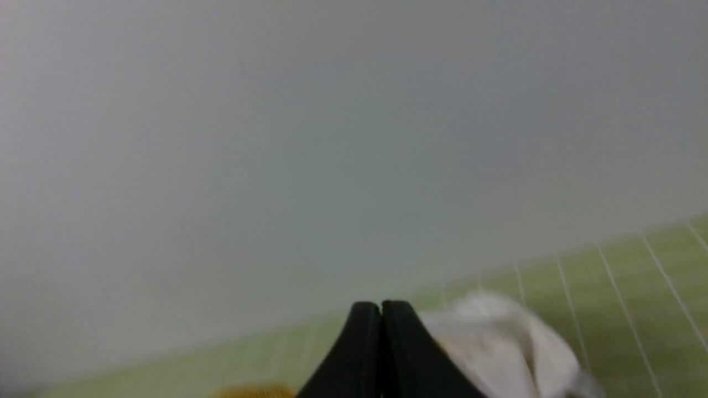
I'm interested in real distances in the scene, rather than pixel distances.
Can you measure the point at [177, 124] to the point at [344, 343]? Tell me briefly. -> The distance is about 47.3 centimetres.
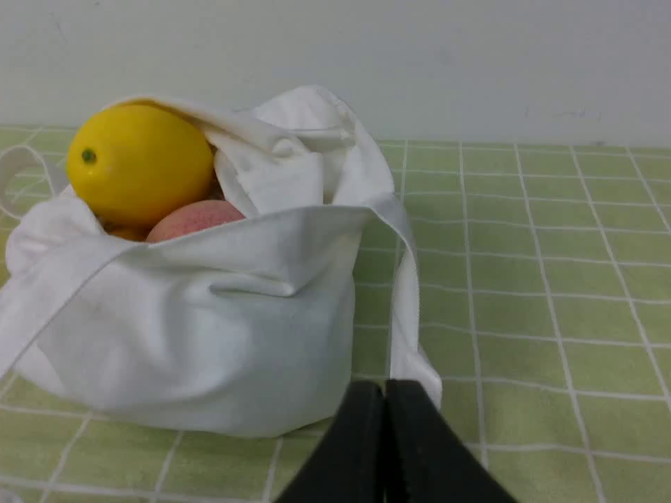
Can you measure the lemon at [140, 164] to the bag at [203, 328]? Tell me briefly. -> The distance is about 11.7 centimetres.
